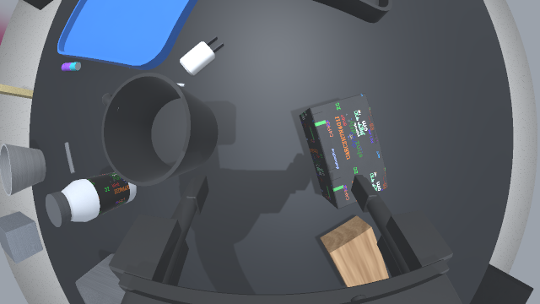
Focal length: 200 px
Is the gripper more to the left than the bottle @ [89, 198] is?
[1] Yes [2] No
[2] No
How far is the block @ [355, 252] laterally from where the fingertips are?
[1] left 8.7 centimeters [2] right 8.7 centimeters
[2] right 8.7 centimeters
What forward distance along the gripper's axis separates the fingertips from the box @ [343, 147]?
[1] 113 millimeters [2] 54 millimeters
[2] 54 millimeters
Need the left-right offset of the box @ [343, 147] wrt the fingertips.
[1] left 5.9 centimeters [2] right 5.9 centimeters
[2] right 5.9 centimeters
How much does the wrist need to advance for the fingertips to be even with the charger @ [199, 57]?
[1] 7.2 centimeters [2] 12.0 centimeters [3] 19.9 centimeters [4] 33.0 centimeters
[2] 12.0 centimeters
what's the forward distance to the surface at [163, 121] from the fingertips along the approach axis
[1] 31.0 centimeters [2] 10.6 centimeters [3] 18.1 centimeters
[2] 10.6 centimeters
